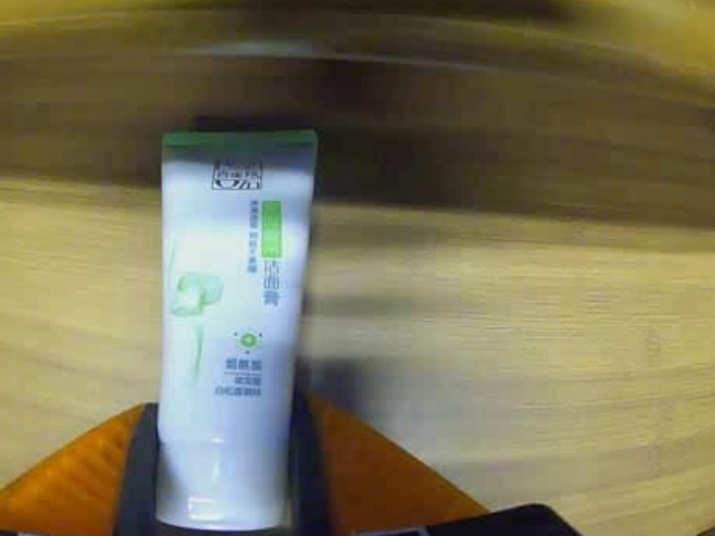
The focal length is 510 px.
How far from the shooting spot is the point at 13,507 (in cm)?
7.8

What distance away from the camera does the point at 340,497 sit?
0.100 meters

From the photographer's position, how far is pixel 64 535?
7.5 cm

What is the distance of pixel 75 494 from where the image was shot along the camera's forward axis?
9.0cm

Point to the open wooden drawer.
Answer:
(538, 329)

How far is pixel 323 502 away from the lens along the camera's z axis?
97mm
